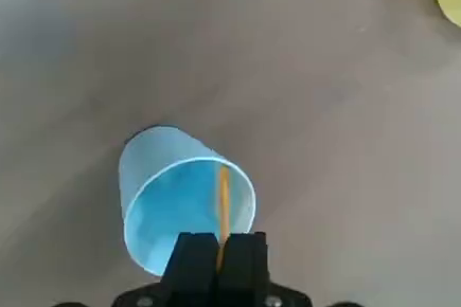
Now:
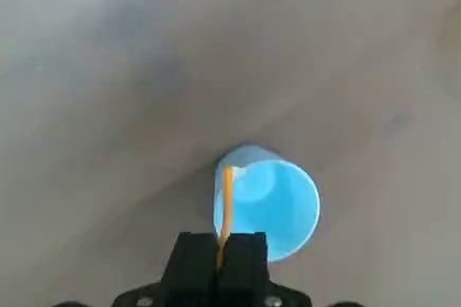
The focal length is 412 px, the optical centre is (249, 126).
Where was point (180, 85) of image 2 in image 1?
[62, 52]
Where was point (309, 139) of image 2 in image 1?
[237, 115]
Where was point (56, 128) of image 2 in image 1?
out of view
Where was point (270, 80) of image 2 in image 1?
[184, 45]
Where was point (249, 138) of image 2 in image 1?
[161, 117]
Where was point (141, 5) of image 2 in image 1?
out of view
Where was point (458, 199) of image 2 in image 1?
[408, 175]
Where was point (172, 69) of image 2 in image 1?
[48, 31]
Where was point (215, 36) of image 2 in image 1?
out of view
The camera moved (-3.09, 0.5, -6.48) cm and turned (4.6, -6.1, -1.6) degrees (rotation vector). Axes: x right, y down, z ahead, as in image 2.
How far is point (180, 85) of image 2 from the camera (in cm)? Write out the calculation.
Match in image 1: (62, 52)
Lens distortion: small
Without the rotation = (62, 52) rotated by (-4.6, 6.1, 1.6) degrees = (116, 84)
Disparity in x = 116 - 180 = -64 px
Pixels from centre = 116 - 249 = -133 px
Depth = (focal length × move right - pixels from centre × move ahead) / disparity = (412 × (-3.09) - (-133) × (-6.48)) / (-64) = (-1273.08 - 861.84) / (-64) = -2134.92 / (-64) = 33.4 cm
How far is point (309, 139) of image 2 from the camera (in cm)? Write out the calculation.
Match in image 1: (237, 115)
Lens distortion: small
Without the rotation = (237, 115) rotated by (-4.6, 6.1, 1.6) degrees = (281, 148)
Disparity in x = 281 - 309 = -28 px
Pixels from centre = 281 - 249 = 32 px
Depth = (focal length × move right - pixels from centre × move ahead) / disparity = (412 × (-3.09) - 32 × (-6.48)) / (-28) = (-1273.08 - (-207.36)) / (-28) = -1065.72 / (-28) = 38.1 cm
